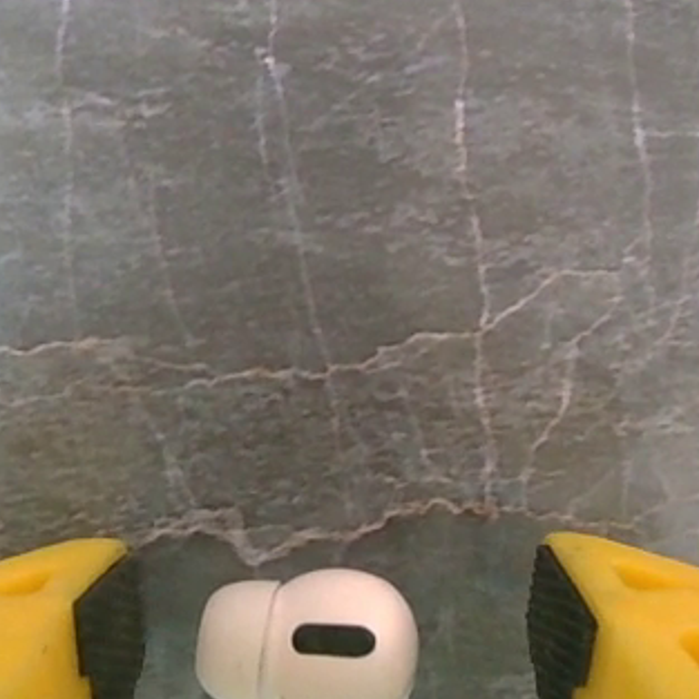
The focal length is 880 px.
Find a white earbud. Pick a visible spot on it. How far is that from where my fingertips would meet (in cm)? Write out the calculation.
Where the fingertips would meet: pixel (334, 573), depth ≈ 9.3 cm
White earbud: pixel (318, 644), depth ≈ 8.3 cm
Ahead = object depth - fingertip depth = 8.3 - 9.3 = -1.0 cm
Right of the fingertips ≈ -0.2 cm
Down from the fingertips ≈ 0.3 cm
Distance = √(ahead² + right² + down²) = √((-1.0)² + (-0.2)² + 0.3²) = 1.1 cm
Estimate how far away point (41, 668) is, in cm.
6.7
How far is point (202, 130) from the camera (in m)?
0.087
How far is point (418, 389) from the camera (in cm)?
9.2
